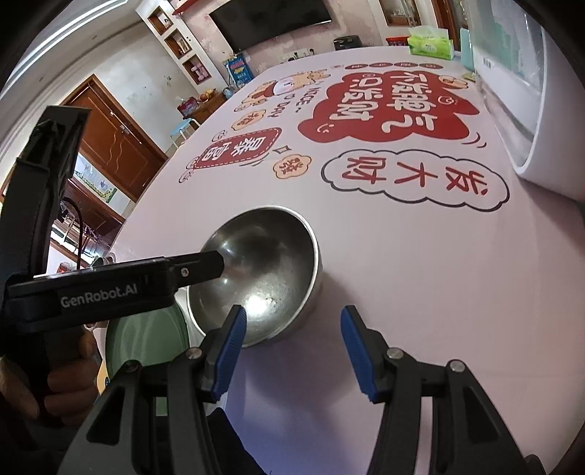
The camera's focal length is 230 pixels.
Input: From where this photo was taken, how far away is the spot at (327, 226) (m)? Tell me briefly.
Output: Roughly 0.215 m.
Input: I'm checking: the spot at (142, 310) further than 0.033 m from the camera? (yes/no)
Output: yes
Input: What's the camera-distance offset of the spot at (184, 95) beyond the spot at (268, 224) (m)? Tell me briefly.
Output: by 2.652 m
Input: How far away from the viewer does the spot at (272, 368) sit (m)? Answer in a sentence.
Output: It's 0.166 m away.
Input: Checking: how far is the spot at (407, 285) from my camera right now (m)? Answer in a sentence.
Output: The spot at (407, 285) sits about 0.158 m away.
Input: Guess how far the spot at (196, 370) is from the lens. I need it in m. Tell me briefly.
Output: 0.070 m or so.
Input: In the actual world, the spot at (142, 310) is how far from the spot at (268, 224) (m)? Answer in a sentence.
Output: They're about 0.121 m apart.
